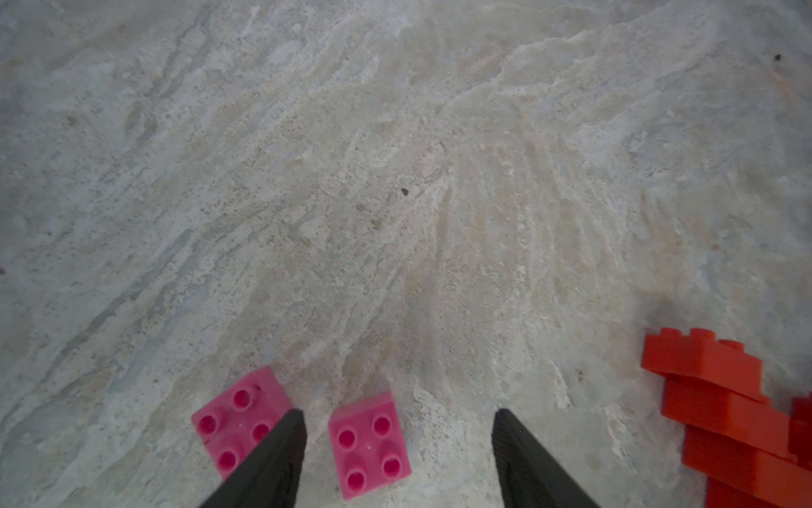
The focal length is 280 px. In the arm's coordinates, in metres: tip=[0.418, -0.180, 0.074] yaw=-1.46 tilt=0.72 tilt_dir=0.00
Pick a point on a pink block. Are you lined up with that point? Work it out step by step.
Pink block: at (235, 420)
Going straight down, the gripper lands at: (391, 391)
Gap right in the picture ≈ -0.069 m
Gap up in the picture ≈ -0.009 m
Picture right, in the arm's axes = (cos(yaw), sin(yaw)) = (cos(-1.46), sin(-1.46)) = (0.111, -0.994)
Picture up, in the arm's axes = (-sin(yaw), cos(yaw)) = (0.994, 0.111)
Move = gap right * picture right + gap up * picture up = -0.069 * (0.111, -0.994) + (-0.009) * (0.994, 0.111) = (-0.017, 0.068) m
New position = tip + move = (0.418, -0.180) + (-0.017, 0.068) = (0.401, -0.112) m
Distance to move = sqrt((-0.017)^2 + 0.068^2) = 0.070 m
Lined up (within 0.02 m)? 0.070 >= 0.02, so no
